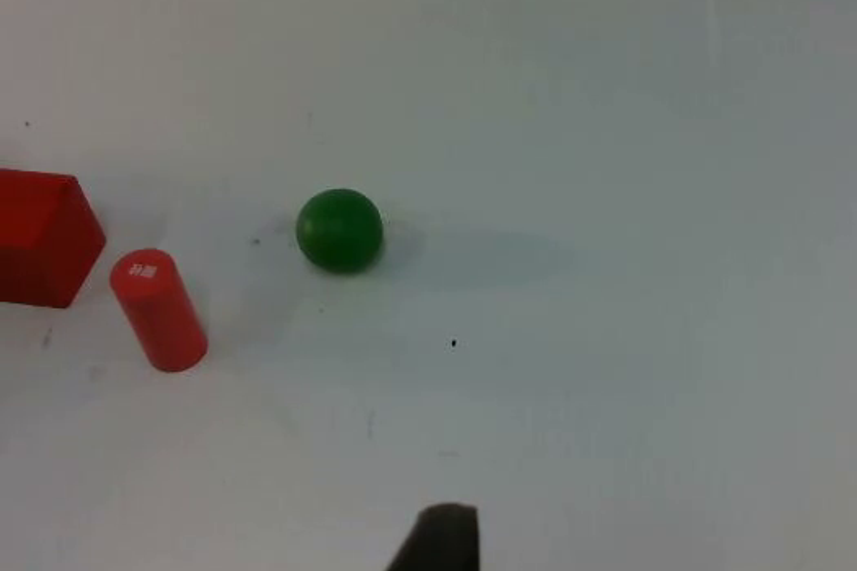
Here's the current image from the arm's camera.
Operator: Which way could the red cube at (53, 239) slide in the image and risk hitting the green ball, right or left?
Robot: Right
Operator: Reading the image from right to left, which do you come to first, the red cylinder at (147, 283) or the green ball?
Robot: The green ball
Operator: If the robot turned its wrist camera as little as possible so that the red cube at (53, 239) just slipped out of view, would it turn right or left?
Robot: Right
